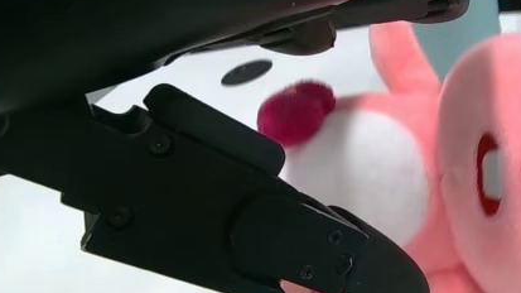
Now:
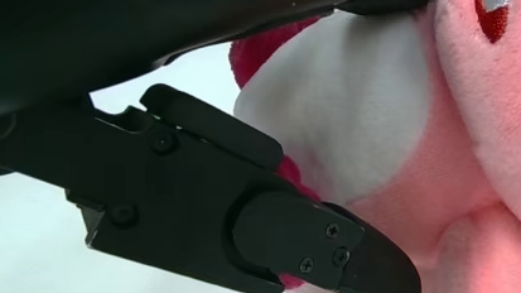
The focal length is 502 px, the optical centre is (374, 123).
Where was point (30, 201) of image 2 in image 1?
[65, 247]
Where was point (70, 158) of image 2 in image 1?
on the gripper
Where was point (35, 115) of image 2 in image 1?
on the gripper
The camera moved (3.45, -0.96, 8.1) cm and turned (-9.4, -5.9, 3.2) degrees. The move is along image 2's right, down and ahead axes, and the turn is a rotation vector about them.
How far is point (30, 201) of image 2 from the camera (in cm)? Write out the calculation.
Same point in image 1: (65, 247)
Lens distortion: small
Without the rotation = (65, 247) rotated by (9.4, 5.9, -3.2) degrees = (144, 172)
Shift in x = 144 - 30 = 114 px
Pixels from centre = 144 - 374 = -230 px
Depth = (focal length * move right - pixels from centre * move ahead) / shift = (502 * 3.45 - (-230) * 8.1) / 114 = (1731.9 - (-1863)) / 114 = 3594.9 / 114 = 31.5 cm
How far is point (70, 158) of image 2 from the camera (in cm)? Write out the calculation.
Same point in image 1: it moves with the camera, so can't triangulate
Depth ≈ 7.6 cm
